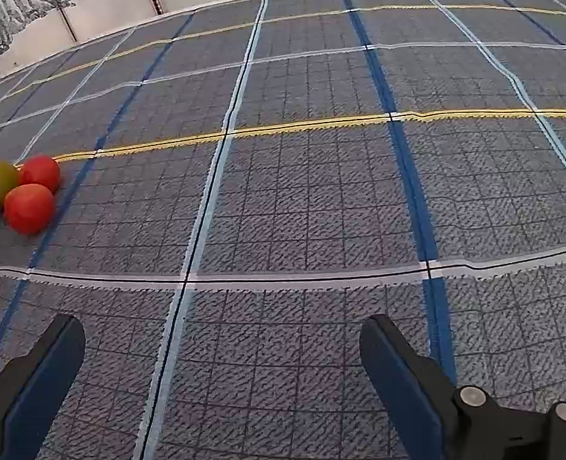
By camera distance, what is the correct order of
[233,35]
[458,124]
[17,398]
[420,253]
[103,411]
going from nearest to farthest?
[17,398], [103,411], [420,253], [458,124], [233,35]

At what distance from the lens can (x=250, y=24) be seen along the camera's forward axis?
37.1 cm

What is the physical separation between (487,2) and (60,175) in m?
0.475

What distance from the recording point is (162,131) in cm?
25.2

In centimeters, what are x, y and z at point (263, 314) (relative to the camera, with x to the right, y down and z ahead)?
(-0.7, 3.3, 14.7)

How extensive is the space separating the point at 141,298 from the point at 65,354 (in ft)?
0.246

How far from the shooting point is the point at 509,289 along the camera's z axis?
0.131 metres

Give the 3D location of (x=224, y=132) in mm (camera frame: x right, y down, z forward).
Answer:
(-37, -62, 235)

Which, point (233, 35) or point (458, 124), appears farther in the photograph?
point (233, 35)

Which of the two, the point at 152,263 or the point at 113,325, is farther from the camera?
the point at 152,263

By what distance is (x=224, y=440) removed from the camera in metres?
0.115

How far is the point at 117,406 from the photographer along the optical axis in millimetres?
127

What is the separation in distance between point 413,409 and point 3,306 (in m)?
0.207

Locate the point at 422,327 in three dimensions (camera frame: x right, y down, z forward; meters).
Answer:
(0.053, 0.036, 0.130)

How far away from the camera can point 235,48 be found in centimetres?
33.1

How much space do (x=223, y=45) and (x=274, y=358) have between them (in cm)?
31.6

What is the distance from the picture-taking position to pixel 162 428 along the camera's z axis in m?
0.120

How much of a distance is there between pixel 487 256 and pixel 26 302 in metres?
0.228

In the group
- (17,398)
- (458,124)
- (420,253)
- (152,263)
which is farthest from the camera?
(458,124)

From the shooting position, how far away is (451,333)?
12.6 centimetres

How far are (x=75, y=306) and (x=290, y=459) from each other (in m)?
0.124

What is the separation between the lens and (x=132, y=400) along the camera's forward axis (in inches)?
5.05

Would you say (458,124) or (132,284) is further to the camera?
(458,124)
